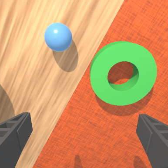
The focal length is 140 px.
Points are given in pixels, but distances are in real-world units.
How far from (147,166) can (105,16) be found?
0.221m

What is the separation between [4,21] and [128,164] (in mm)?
251

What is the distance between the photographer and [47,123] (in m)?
0.191

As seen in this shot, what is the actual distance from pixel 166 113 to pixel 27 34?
0.192 meters

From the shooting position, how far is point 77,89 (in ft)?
0.558

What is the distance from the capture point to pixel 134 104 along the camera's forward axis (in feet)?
0.578

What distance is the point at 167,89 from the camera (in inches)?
6.61

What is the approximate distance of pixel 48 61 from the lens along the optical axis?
0.525 ft

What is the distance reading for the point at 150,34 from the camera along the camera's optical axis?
0.481 ft

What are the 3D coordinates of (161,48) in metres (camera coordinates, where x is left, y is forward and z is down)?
(-0.084, 0.151, -0.039)

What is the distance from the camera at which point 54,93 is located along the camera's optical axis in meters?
0.175

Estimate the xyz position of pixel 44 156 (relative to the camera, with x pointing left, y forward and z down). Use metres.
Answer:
(0.061, 0.211, 0.111)

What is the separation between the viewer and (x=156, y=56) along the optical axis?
0.154m

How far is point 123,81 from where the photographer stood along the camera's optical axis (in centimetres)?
16.5

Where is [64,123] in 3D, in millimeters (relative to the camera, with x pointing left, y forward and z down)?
(26, 188, 53)
